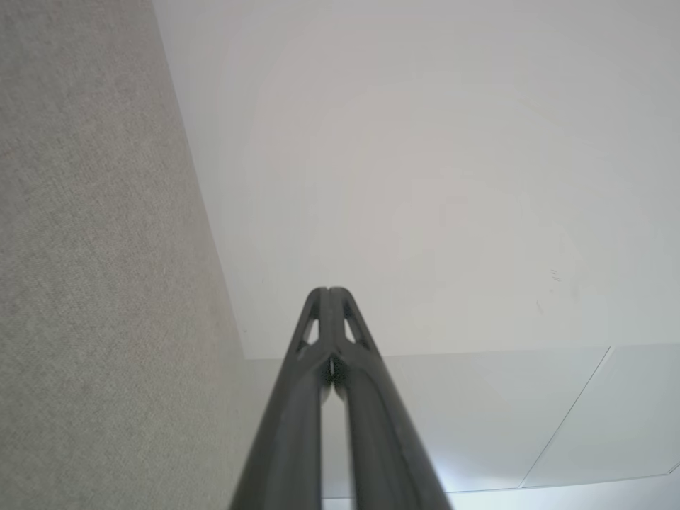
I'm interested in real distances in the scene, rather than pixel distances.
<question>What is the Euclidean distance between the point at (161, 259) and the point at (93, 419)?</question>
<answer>The real-world distance between the point at (161, 259) and the point at (93, 419) is approximately 12.9 centimeters.</answer>
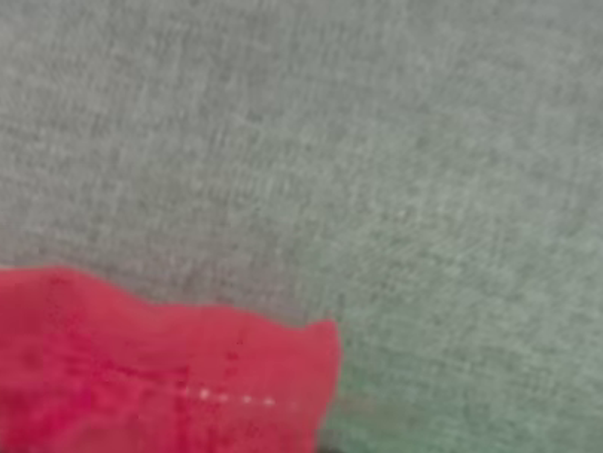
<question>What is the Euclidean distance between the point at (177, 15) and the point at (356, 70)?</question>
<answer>The real-world distance between the point at (177, 15) and the point at (356, 70) is approximately 3.1 centimeters.</answer>
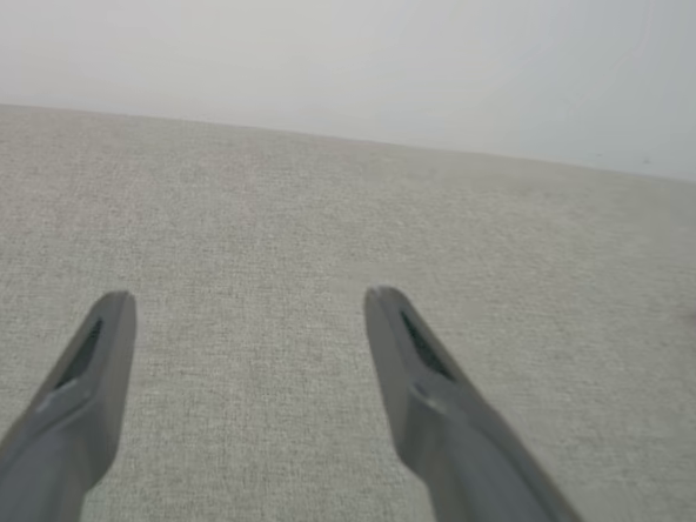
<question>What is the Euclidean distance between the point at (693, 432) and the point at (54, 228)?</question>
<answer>The real-world distance between the point at (693, 432) and the point at (54, 228) is approximately 33.4 centimeters.</answer>
